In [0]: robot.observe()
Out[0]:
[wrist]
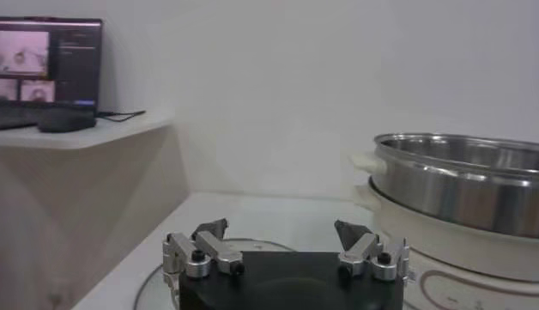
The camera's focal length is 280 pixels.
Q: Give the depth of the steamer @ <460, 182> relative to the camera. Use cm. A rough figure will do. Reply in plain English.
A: Roughly 32 cm.
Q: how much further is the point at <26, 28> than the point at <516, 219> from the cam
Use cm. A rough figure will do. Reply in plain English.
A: Just about 45 cm.
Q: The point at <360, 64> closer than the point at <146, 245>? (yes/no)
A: no
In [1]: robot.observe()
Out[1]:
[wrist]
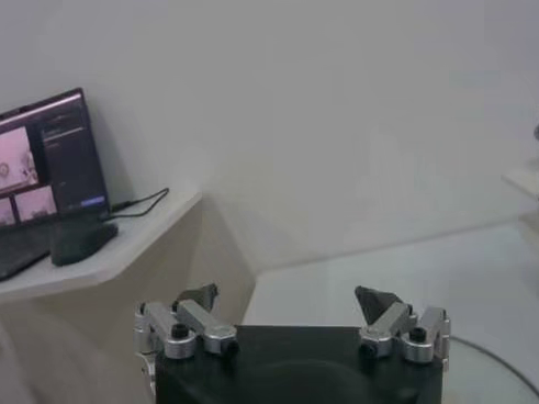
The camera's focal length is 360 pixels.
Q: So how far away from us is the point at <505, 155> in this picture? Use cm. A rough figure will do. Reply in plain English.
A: 63 cm from the camera.
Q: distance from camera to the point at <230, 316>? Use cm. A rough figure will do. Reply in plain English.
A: The point at <230, 316> sits about 82 cm away.
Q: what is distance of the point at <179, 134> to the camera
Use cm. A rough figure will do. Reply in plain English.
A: That's 71 cm.
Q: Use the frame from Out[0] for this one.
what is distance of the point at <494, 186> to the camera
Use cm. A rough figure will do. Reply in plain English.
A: The camera is 30 cm from the point at <494, 186>.
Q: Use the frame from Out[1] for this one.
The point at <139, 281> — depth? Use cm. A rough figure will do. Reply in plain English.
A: About 83 cm.
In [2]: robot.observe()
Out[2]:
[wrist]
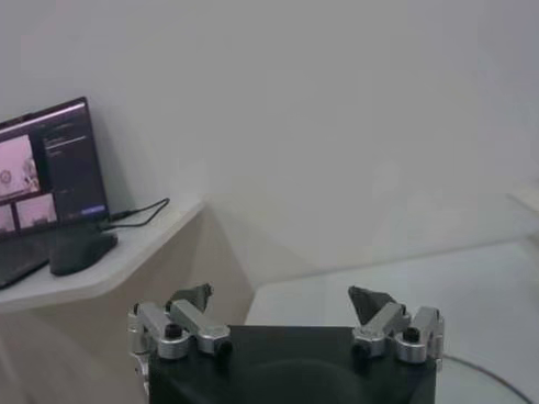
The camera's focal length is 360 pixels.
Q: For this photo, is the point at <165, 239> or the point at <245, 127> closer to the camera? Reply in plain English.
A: The point at <165, 239> sits closer.
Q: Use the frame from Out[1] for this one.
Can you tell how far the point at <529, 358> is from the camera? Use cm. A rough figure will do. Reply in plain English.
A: Maybe 38 cm.
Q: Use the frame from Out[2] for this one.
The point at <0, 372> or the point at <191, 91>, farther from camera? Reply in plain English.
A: Probably the point at <0, 372>.
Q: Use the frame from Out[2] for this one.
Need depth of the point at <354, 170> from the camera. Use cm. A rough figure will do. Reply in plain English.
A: It's about 67 cm away.
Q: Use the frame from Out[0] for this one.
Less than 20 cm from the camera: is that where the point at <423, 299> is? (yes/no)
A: no
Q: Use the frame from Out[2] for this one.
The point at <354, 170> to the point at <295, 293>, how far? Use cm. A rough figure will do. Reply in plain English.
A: Around 26 cm.
